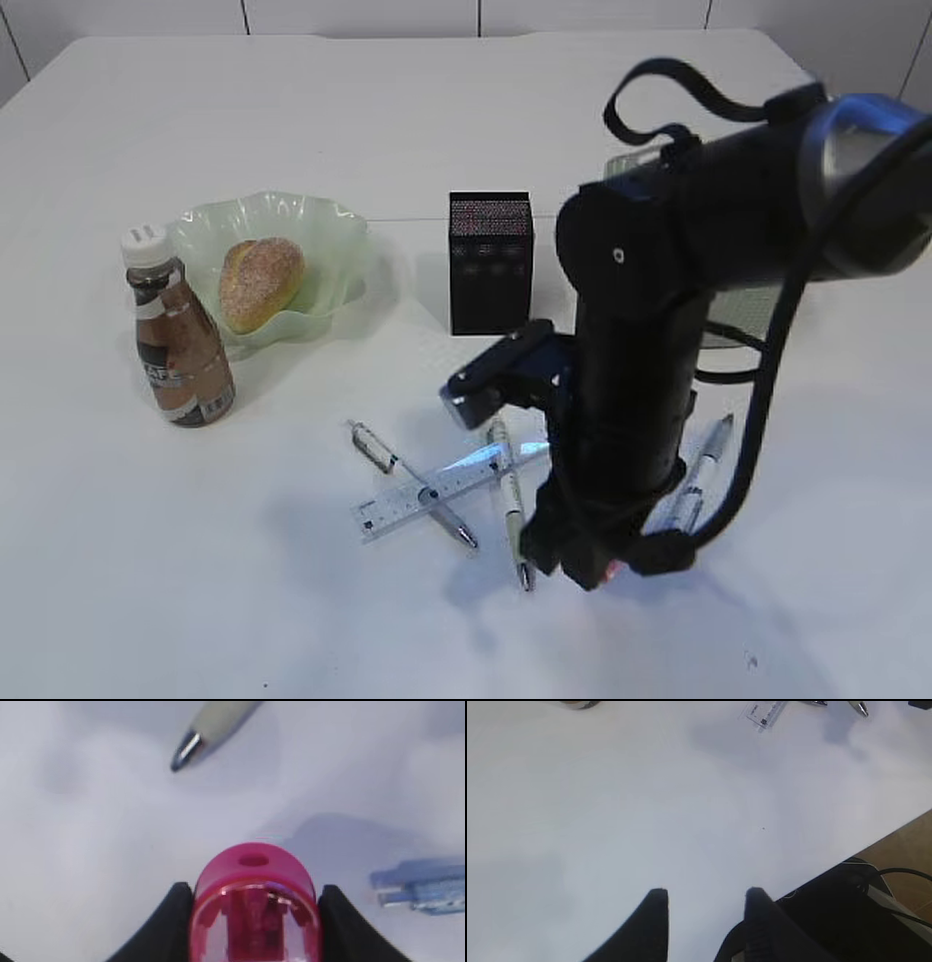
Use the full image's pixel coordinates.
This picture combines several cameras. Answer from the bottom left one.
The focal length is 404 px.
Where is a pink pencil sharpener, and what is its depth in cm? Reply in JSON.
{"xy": [254, 915], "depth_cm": 10.0}
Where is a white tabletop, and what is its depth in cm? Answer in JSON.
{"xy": [91, 834], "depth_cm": 15.7}
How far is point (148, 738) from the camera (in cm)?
14.0
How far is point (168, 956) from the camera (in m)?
0.081
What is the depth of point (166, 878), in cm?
16.4
